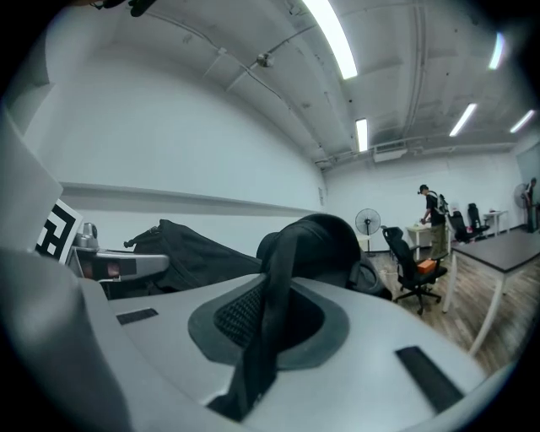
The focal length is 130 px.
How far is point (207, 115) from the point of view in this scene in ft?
3.608

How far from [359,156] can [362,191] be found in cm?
113.4

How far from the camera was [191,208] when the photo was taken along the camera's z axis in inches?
41.98

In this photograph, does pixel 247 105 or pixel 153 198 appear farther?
pixel 247 105

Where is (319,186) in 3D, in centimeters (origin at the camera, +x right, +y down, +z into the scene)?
(143.2, -83.1, 360.6)

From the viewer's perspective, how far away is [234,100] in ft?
4.647

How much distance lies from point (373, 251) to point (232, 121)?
4.658m

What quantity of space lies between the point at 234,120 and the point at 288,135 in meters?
1.429

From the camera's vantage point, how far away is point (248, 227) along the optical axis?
1.568 metres

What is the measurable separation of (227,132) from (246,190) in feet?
2.434

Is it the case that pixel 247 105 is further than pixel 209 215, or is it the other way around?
pixel 247 105

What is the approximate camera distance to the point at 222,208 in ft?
4.332

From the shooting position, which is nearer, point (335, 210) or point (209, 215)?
point (209, 215)

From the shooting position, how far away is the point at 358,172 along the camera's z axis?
344.6cm

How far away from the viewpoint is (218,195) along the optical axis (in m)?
1.171

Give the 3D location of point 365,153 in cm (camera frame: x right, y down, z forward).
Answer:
(297.2, -188.8, 324.2)

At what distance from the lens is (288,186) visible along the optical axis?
7.310 ft
